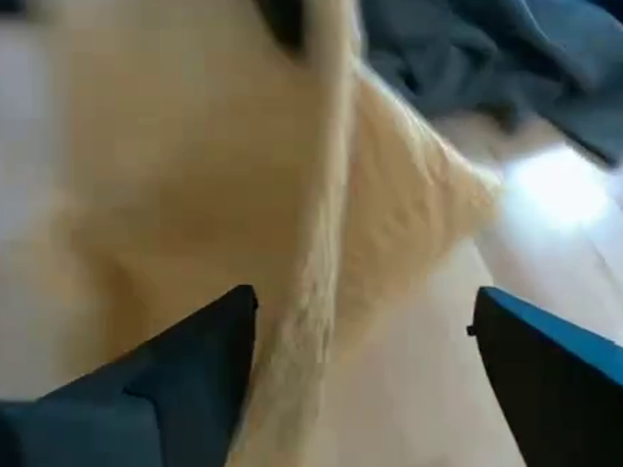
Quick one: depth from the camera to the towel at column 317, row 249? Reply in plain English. In camera coordinates, the towel at column 317, row 249 has a depth of 3.7in.
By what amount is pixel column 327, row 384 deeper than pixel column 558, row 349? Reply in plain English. From the camera, pixel column 327, row 384 is more distant than pixel column 558, row 349 by 6.6in.
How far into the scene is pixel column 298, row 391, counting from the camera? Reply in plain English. The range from the camera to pixel column 298, row 391 is 4.0in.
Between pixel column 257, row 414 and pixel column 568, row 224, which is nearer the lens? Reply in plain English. Between pixel column 568, row 224 and pixel column 257, row 414, the one that comes first in depth is pixel column 257, row 414.
